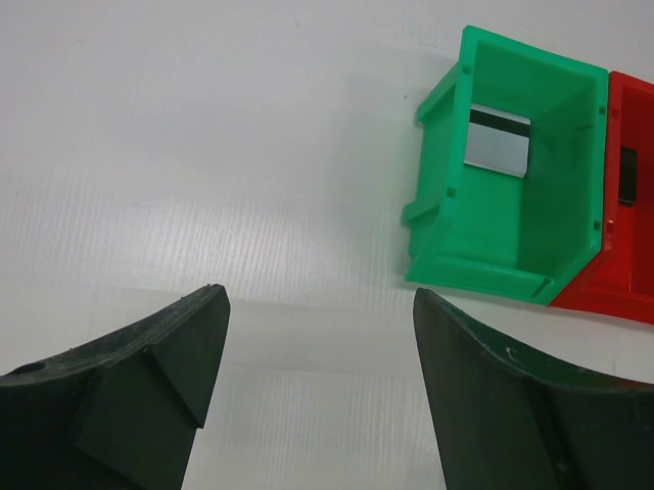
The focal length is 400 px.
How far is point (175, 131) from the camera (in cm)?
30.7
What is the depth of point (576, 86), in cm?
30.4
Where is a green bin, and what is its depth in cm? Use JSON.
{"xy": [498, 234], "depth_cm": 34.4}
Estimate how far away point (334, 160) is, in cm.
32.8
